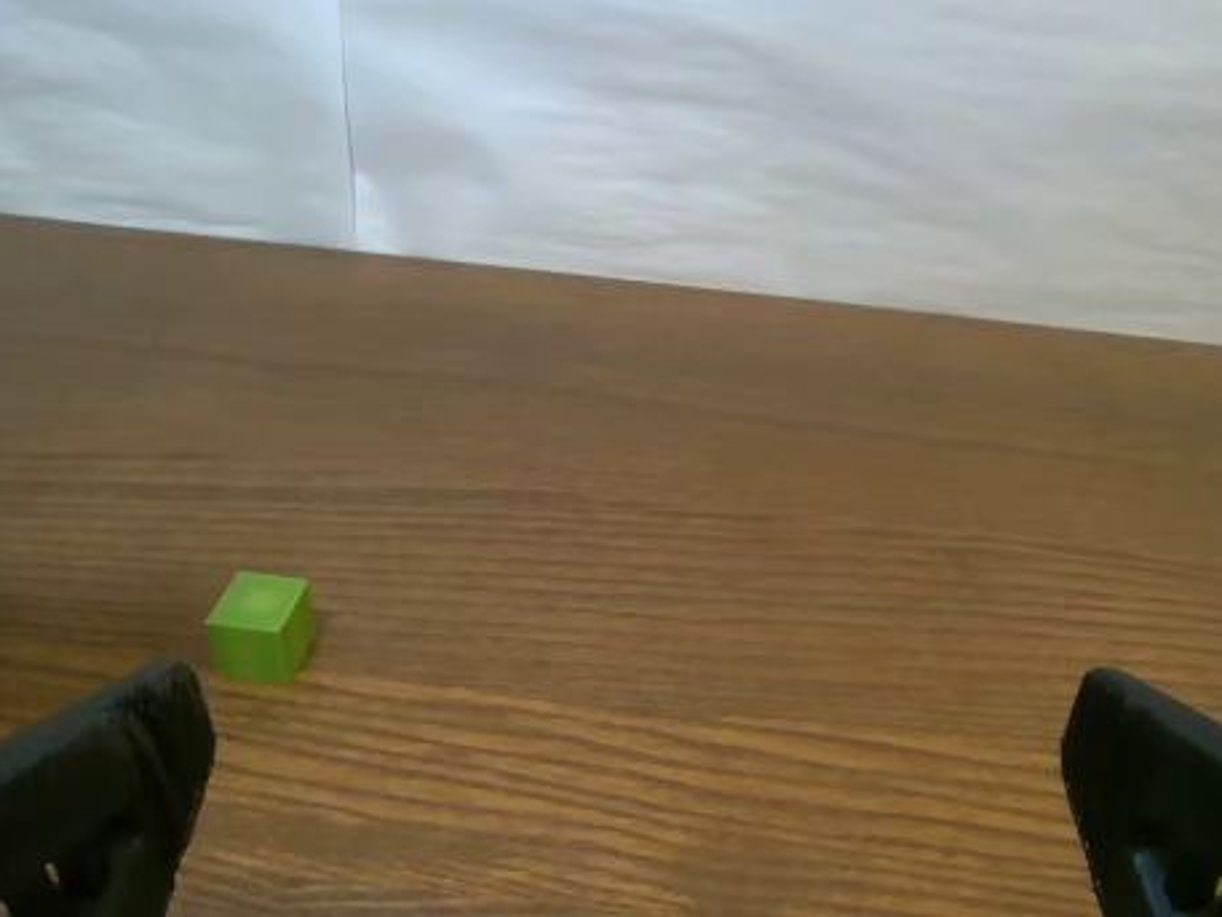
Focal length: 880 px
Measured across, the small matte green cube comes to 3 cm.
